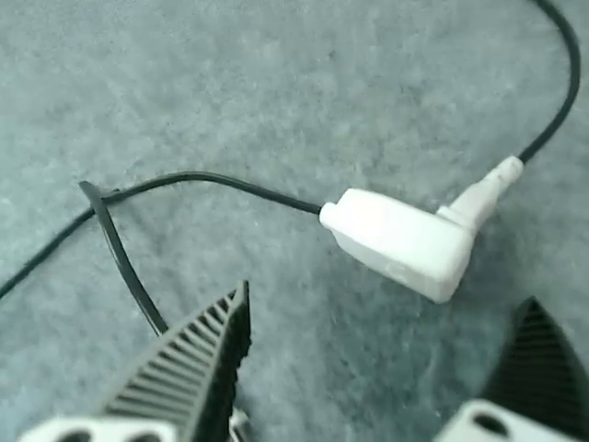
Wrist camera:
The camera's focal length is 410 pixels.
> How far from the camera would you say the spot at pixel (134, 401) is?
It's roughly 8.1 cm from the lens.
> Would you say the spot at pixel (282, 308) or the smooth white blocky socket at pixel (395, 240) is farther from the camera?
That's the spot at pixel (282, 308).
> Need depth of the spot at pixel (117, 145) from the camera.
It's 24.7 cm away.
> How far is the smooth white blocky socket at pixel (395, 240) from the spot at pixel (413, 157)?
Straight line: 5.7 cm.
> Give me the range from the camera to the spot at pixel (15, 201).
Around 25.3 cm.
